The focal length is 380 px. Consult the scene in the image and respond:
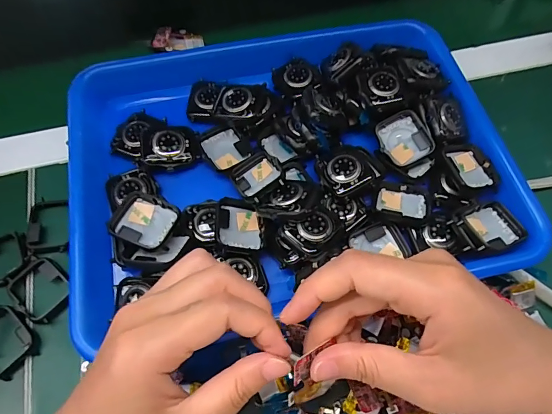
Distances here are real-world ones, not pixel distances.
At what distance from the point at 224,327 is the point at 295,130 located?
18.3 centimetres

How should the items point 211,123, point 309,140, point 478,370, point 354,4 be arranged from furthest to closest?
point 354,4
point 211,123
point 309,140
point 478,370

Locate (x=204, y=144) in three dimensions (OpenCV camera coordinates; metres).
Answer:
(-0.059, -0.052, 0.321)

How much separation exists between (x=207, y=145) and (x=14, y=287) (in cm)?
17.8

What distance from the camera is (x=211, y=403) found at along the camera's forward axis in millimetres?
169

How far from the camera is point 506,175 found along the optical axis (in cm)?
28.8

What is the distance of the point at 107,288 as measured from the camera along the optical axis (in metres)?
0.269

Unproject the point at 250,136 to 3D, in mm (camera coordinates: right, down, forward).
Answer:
(-21, -58, 319)

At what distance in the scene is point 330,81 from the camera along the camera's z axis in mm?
332

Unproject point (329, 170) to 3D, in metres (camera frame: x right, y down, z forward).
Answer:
(0.040, -0.028, 0.290)

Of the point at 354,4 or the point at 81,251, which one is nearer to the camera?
the point at 81,251

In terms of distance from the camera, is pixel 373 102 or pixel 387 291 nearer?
pixel 387 291

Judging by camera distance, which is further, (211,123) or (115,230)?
(211,123)

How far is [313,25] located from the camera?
210.7 centimetres

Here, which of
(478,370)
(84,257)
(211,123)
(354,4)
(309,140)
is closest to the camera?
(478,370)

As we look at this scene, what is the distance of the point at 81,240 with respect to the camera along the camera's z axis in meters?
0.266

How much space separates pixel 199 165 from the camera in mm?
312

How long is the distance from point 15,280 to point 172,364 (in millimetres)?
197

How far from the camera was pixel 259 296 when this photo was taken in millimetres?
192

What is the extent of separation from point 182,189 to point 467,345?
22.4 cm

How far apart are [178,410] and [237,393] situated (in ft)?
0.085

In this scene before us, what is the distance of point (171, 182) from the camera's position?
306mm

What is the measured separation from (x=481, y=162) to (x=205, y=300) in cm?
24.5
